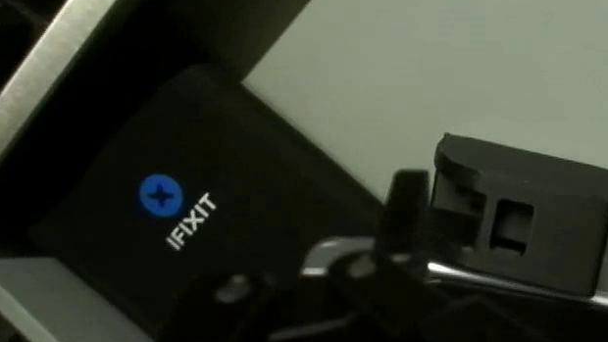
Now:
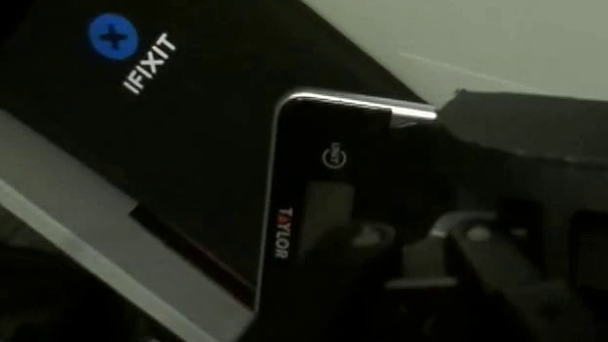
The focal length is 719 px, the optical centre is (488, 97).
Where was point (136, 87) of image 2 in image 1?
[178, 243]
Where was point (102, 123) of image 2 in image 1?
[145, 276]
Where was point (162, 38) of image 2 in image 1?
[204, 198]
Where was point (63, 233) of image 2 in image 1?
out of view
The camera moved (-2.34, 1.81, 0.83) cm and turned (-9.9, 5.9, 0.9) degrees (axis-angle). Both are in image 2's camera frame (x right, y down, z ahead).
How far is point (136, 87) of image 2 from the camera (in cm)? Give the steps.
Same point in image 1: (178, 243)
Lens distortion: small
Without the rotation = (178, 243) rotated by (9.9, -5.9, -0.9) degrees = (95, 126)
Disparity in x = 95 − 136 = -41 px
Pixels from centre = 95 − 488 = -393 px
Depth = (focal length × move right − pixels from centre × move ahead) ÷ disparity = (719 × (-2.34) − (-393) × 0.83) ÷ (-41) = (-1682.46 − (-326.19)) ÷ (-41) = -1356.27 ÷ (-41) = 33.1 cm
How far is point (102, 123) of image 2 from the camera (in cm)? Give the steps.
Same point in image 1: (145, 276)
Lens distortion: small
Without the rotation = (145, 276) rotated by (9.9, -5.9, -0.9) degrees = (63, 161)
Disparity in x = 63 − 102 = -39 px
Pixels from centre = 63 − 488 = -425 px
Depth = (focal length × move right − pixels from centre × move ahead) ÷ disparity = (719 × (-2.34) − (-425) × 0.83) ÷ (-39) = (-1682.46 − (-352.75)) ÷ (-39) = -1329.71 ÷ (-39) = 34.1 cm
